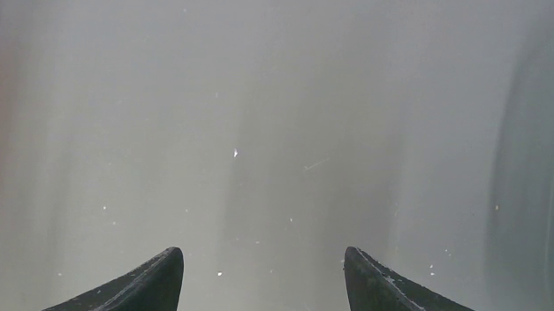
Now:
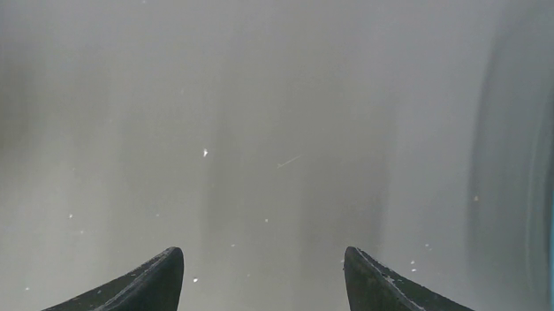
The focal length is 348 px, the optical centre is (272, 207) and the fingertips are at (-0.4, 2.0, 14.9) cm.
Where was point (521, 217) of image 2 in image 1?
[542, 228]
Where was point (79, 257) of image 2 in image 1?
[110, 247]
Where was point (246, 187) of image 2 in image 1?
[270, 188]
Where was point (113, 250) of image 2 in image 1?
[142, 242]
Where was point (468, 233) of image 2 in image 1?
[488, 241]
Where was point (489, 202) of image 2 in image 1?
[510, 212]
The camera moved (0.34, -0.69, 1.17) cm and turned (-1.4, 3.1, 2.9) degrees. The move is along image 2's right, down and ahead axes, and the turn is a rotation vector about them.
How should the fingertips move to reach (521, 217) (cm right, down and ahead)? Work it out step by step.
Same point in image 1: (542, 228)
Lens distortion: small
Corrected for the turn = (542, 228) rotated by (1.4, -3.1, -2.9) degrees = (513, 206)
Shift in y = 206 - 217 = -11 px
Pixels from centre = 206 - 207 = -1 px
Depth = (focal length × move down - pixels from centre × move ahead) / shift = (348 × (-0.69) - (-1) × 1.17) / (-11) = (-240.12 - (-1.17)) / (-11) = -238.95 / (-11) = 21.7 cm
Right of the camera ≈ 15.8 cm
Down from the camera ≈ 0.6 cm
From the fingertips = (right, down, depth) - fingertips = (15.8, 0.6, 21.7) - (-0.4, 2.0, 14.9) = (16.2, -1.4, 6.8) cm
If I closed now, would that point be between the fingertips? no
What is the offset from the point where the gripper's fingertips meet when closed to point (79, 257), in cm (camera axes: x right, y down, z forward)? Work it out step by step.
Same point in image 1: (110, 247)
Lens distortion: small
Corrected for the turn = (110, 247) rotated by (1.4, -3.1, -2.9) degrees = (89, 248)
Shift in x = 89 - 79 = 10 px
Pixels from centre = 89 - 272 = -183 px
Depth = (focal length × move right - pixels from centre × move ahead) / shift = (348 × 0.34 - (-183) × 1.17) / 10 = (118.32 - (-214.11)) / 10 = 332.43 / 10 = 33.2 cm
Right of the camera ≈ -18.7 cm
Down from the camera ≈ 4.8 cm
From the fingertips = (right, down, depth) - fingertips = (-18.7, 4.8, 33.2) - (-0.4, 2.0, 14.9) = (-18.3, 2.8, 18.3) cm
If I closed now, would that point be between the fingertips? no
